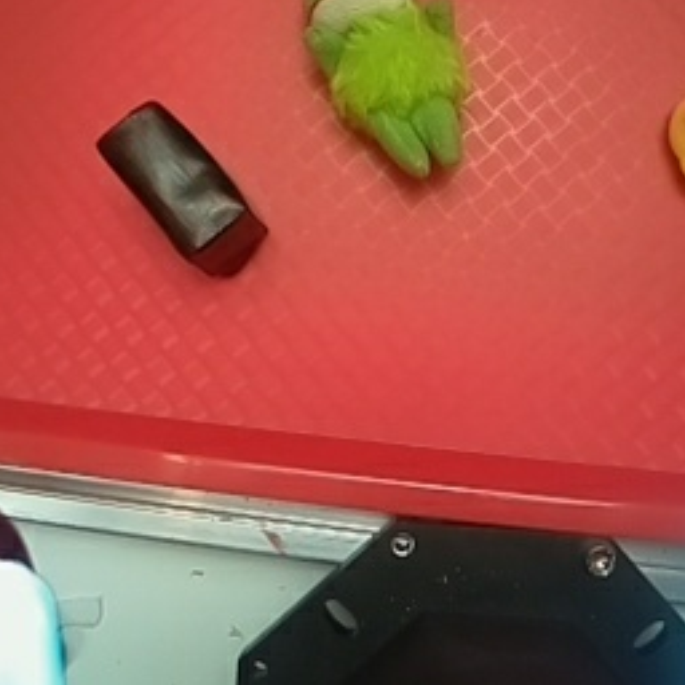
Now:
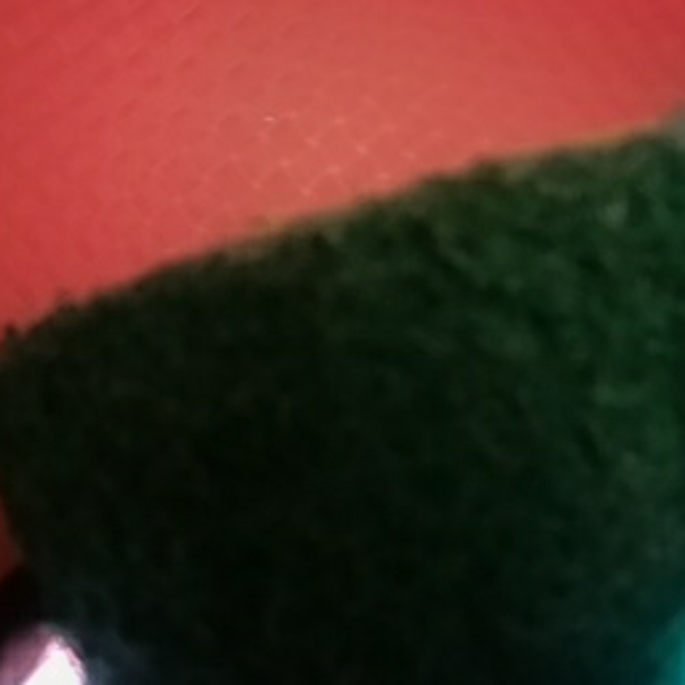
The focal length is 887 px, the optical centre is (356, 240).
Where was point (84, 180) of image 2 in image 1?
out of view
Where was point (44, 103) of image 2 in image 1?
out of view
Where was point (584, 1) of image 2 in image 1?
out of view
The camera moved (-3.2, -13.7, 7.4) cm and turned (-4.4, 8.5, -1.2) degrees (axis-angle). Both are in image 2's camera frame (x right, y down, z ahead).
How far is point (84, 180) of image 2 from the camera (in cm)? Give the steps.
Match in image 1: out of view, so can't triangulate
Depth by eye ≈ 20.5 cm
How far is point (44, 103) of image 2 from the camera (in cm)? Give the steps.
Match in image 1: out of view, so can't triangulate
Depth by eye ≈ 20.4 cm
